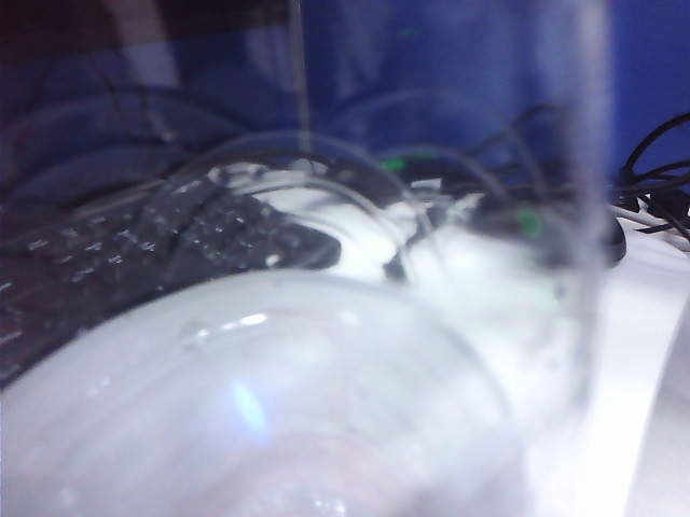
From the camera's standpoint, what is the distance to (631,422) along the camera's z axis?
0.205 meters

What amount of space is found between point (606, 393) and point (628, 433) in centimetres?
2.2

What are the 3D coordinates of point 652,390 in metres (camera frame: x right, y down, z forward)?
(0.134, 0.059, 0.221)

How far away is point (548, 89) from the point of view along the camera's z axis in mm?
474

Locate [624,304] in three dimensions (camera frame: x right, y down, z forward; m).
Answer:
(0.153, 0.025, 0.278)

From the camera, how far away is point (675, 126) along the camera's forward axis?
0.406 metres

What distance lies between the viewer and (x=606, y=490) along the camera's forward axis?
17.9 cm

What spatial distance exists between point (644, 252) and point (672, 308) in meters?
0.065

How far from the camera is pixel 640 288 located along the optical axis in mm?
291

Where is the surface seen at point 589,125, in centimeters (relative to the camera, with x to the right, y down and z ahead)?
(21.8, -12.5, 45.7)

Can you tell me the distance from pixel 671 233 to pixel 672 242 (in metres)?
0.017

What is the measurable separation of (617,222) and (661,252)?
4.1 cm

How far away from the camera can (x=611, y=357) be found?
0.241 meters

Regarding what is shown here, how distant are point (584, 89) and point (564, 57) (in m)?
0.036

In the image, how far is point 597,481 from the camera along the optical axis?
182mm

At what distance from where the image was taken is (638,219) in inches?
14.78

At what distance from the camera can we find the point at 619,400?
8.50 inches
